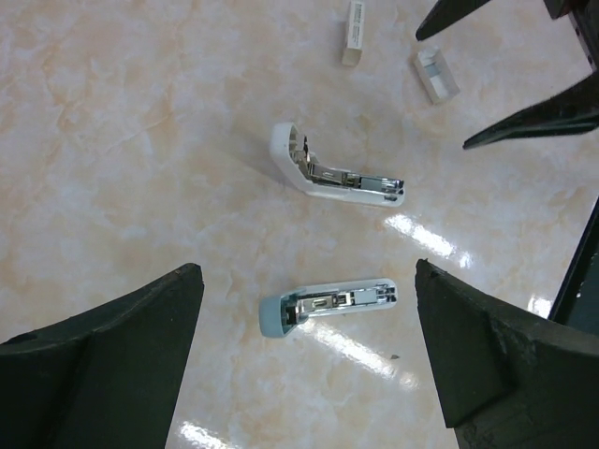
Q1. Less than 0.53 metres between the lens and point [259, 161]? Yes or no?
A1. yes

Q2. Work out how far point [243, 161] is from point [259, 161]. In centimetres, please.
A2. 1.6

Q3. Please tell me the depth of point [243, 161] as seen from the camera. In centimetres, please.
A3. 36.8

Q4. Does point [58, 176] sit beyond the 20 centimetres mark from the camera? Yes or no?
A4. yes

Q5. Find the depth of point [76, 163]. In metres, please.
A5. 0.347

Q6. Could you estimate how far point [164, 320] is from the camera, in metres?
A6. 0.112

